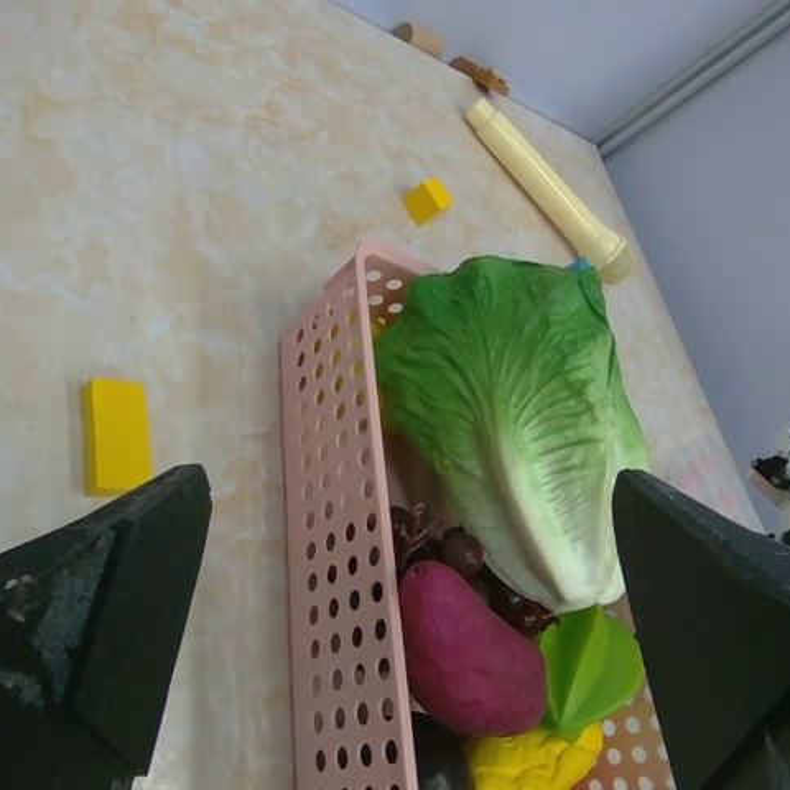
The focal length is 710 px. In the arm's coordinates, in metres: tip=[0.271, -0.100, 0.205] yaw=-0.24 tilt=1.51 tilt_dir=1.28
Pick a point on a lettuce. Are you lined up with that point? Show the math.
Lettuce: at (520, 413)
Spot straight below the gripper: (78, 669)
Error right in the image ~ 0.129 m
Error up in the image ~ 0.112 m
Image right, in the arm's axes = (cos(yaw), sin(yaw)) = (cos(-0.24), sin(-0.24)) = (0.971, -0.238)
Image up, in the arm's axes = (-sin(yaw), cos(yaw)) = (0.238, 0.971)
Move = error right * image right + error up * image up = 0.129 * (0.971, -0.238) + 0.112 * (0.238, 0.971) = (0.152, 0.078) m
Target = tip + move = (0.271, -0.100) + (0.152, 0.078) = (0.423, -0.022) m
Length of the move = sqrt(0.152**2 + 0.078**2) = 0.171 m
Lined up (within 0.02 m)? 0.171 >= 0.02, so no
